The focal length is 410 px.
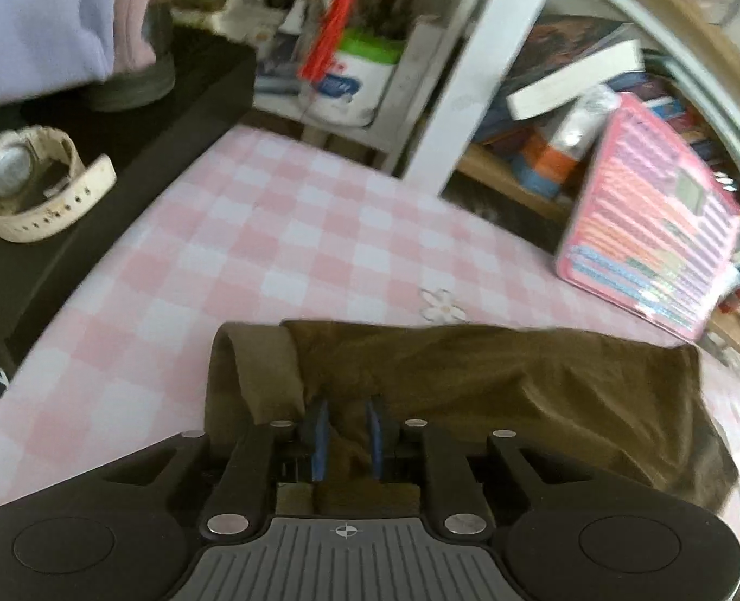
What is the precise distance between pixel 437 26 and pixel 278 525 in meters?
0.435

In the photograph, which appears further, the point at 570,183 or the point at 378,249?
the point at 570,183

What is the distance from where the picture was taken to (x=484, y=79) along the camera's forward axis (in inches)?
12.29

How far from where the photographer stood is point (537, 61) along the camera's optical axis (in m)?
0.316

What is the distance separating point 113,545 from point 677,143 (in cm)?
55.1

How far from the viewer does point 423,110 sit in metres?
0.404

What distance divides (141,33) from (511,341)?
0.301m

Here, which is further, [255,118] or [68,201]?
[255,118]

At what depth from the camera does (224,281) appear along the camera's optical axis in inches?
9.04

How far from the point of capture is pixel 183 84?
0.266m

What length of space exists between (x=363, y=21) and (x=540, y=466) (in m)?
0.531

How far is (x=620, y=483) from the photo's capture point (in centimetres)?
6.5

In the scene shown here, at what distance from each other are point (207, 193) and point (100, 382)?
0.545 ft

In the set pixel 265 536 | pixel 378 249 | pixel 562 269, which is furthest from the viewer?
pixel 562 269

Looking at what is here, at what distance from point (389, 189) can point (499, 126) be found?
0.167 metres

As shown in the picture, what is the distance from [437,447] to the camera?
0.089 metres

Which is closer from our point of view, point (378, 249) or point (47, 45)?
point (47, 45)

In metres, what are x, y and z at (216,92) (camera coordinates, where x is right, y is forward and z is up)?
(-0.127, 0.292, 0.177)

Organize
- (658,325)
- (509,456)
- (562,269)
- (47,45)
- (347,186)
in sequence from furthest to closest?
(658,325) > (562,269) > (347,186) > (47,45) > (509,456)

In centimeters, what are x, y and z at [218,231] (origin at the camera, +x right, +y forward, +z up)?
(-10.0, 25.4, 4.6)

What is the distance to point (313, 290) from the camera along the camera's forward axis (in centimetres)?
25.2

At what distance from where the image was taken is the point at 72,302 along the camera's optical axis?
0.178 metres

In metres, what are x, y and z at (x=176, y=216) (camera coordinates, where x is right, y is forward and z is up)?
(-0.131, 0.249, 0.058)
